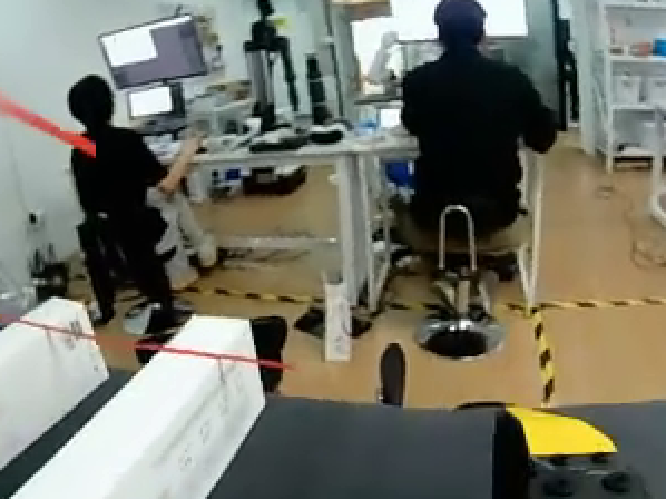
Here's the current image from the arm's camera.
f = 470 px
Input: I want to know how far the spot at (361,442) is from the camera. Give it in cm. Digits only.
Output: 42.4
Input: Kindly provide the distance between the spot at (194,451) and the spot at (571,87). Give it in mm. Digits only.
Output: 5910
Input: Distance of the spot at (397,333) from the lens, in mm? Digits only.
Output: 1966
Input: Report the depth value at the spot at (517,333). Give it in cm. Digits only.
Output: 183.8
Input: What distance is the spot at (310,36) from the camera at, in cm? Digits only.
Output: 573.0
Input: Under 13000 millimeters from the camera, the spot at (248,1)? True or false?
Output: True
